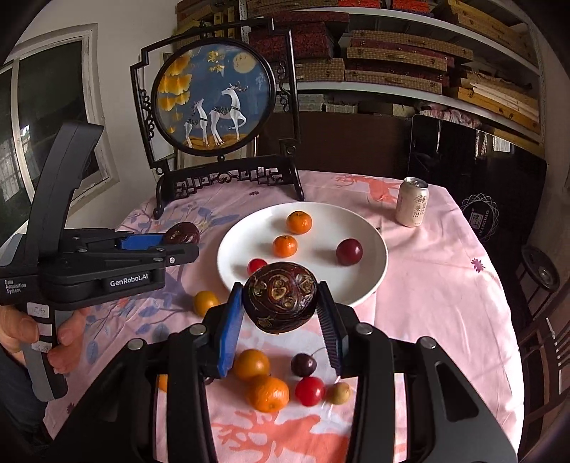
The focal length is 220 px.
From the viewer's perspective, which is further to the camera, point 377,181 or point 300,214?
point 377,181

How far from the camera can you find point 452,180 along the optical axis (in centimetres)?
83.2

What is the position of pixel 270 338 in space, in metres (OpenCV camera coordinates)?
(-0.014, 0.124, 0.238)

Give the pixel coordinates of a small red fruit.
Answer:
(257,265)

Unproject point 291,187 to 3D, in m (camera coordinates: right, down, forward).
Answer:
(0.025, -0.118, 0.565)

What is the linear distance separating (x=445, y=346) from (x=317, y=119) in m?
1.133

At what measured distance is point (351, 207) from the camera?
470mm

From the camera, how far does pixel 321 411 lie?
0.161 meters

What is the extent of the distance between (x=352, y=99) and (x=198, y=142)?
0.983m

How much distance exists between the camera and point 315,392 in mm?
163

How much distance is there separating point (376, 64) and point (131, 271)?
1261 mm

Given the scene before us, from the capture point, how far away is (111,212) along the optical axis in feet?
3.411

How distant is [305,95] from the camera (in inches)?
41.32

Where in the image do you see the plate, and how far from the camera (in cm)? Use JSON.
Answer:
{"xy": [370, 270], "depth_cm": 29.0}

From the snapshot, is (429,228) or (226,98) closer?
(429,228)

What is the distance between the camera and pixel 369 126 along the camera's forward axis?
946mm

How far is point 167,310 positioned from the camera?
273mm

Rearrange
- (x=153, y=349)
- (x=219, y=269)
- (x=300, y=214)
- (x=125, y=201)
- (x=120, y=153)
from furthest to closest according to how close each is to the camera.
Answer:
(x=125, y=201) > (x=120, y=153) > (x=300, y=214) > (x=219, y=269) > (x=153, y=349)

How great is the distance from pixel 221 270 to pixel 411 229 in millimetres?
362
